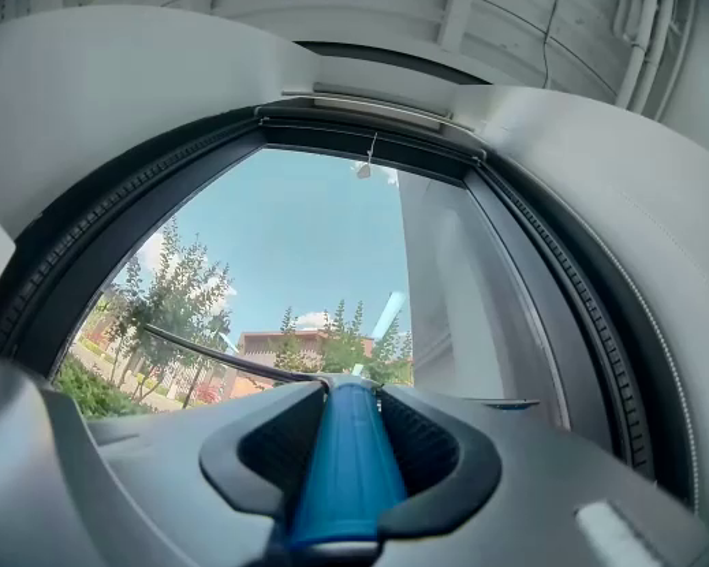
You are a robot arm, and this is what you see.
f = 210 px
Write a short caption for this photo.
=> A gripper holds a blue-handled tool up to a window on a sunny day.
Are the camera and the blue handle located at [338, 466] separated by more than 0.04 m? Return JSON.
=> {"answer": true}
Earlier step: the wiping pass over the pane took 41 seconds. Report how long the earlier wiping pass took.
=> 41 seconds
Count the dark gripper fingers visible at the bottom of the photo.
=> Two
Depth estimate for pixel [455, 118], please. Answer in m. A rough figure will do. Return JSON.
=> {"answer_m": 0.84}
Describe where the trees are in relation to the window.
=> The trees are outside, on the far side of the window.
